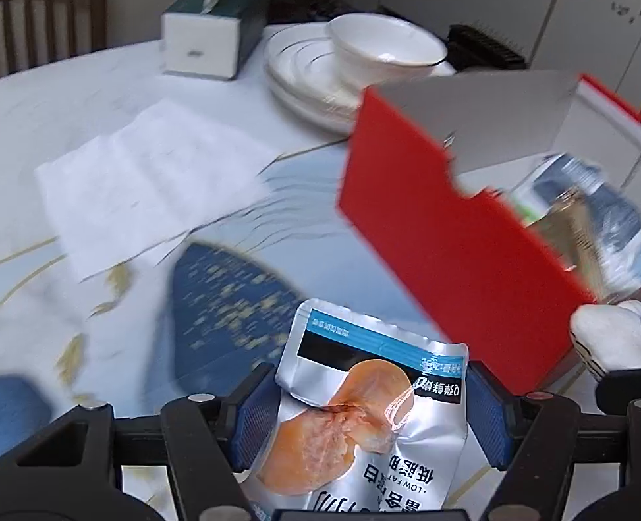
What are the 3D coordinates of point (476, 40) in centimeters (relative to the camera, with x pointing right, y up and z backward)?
(67.4, 97.9, -195.9)

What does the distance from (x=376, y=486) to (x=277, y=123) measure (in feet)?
1.285

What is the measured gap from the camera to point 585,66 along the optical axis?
169.7cm

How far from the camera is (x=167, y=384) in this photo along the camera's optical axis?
272 millimetres

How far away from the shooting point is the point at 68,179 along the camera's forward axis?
372 millimetres

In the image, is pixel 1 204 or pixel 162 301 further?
pixel 1 204

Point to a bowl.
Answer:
(383, 44)

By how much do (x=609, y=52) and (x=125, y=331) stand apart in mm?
2001

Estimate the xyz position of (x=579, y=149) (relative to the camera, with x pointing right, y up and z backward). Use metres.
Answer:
(0.276, 0.120, -0.470)

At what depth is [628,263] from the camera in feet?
1.101

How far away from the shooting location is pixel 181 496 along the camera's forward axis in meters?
0.067

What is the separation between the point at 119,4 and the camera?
3.468 feet

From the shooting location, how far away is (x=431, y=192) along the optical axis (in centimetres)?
29.0

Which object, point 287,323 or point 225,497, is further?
point 287,323

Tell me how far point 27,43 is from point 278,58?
34.32 inches

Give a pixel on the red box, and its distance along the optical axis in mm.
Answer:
(462, 265), 286 mm

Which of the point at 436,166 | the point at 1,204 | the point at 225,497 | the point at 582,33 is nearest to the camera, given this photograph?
the point at 225,497

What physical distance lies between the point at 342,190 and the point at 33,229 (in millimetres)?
243

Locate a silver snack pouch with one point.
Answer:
(369, 429)

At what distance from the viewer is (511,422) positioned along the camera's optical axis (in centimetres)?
10.3

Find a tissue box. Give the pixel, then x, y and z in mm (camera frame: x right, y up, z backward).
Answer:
[211, 27], at (-118, 240, -467)
